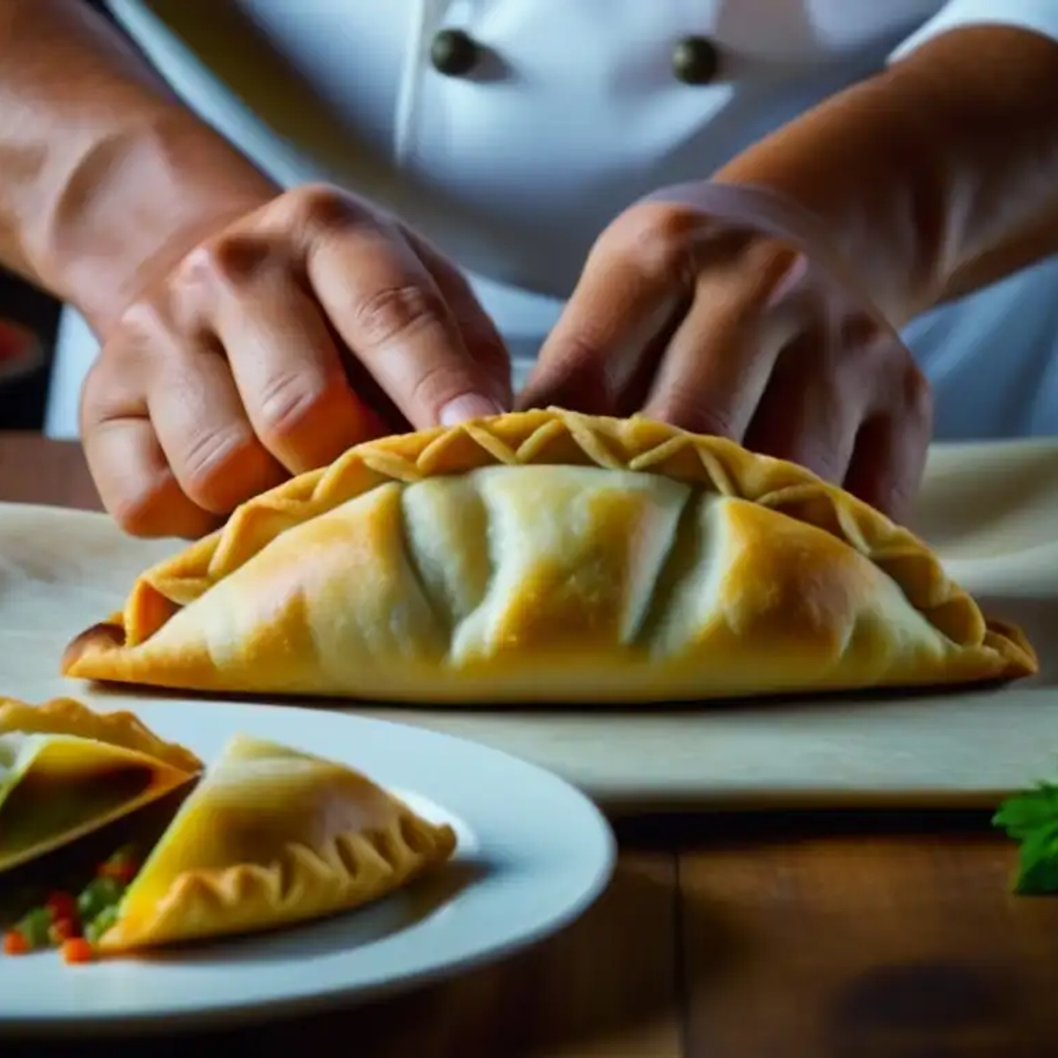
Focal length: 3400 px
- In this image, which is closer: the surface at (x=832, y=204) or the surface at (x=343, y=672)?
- the surface at (x=343, y=672)
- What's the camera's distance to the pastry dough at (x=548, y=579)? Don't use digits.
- seventy-three centimetres
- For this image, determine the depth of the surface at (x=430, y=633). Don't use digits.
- seventy-three centimetres
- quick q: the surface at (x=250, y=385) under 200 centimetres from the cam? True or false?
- true
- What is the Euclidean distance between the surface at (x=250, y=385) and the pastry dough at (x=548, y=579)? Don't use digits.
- eleven centimetres
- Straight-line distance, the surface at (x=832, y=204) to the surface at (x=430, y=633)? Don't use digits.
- twenty centimetres
